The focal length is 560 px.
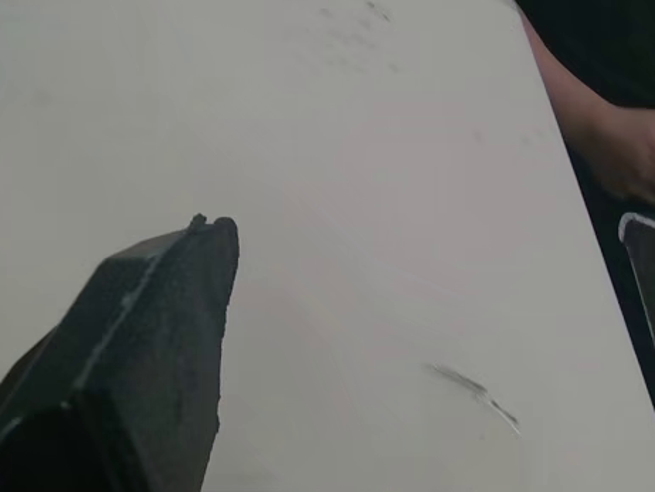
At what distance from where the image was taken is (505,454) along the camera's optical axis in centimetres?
20.4

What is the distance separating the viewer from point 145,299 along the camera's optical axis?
66 millimetres

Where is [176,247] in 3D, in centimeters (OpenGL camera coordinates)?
(-2.0, 0.0, -7.7)

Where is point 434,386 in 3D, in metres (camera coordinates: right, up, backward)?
(0.041, -0.054, -0.210)

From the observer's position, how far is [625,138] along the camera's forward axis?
1.676ft

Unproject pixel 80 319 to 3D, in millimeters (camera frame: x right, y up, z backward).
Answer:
(-27, -8, -63)

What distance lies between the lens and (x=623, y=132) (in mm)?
512

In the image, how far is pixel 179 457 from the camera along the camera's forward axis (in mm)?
71

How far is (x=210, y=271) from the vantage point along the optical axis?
90 millimetres

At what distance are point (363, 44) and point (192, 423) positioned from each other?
0.988ft

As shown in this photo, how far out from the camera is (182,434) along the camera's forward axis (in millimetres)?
72

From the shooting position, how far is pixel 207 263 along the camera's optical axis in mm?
89

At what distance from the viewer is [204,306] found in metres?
0.086
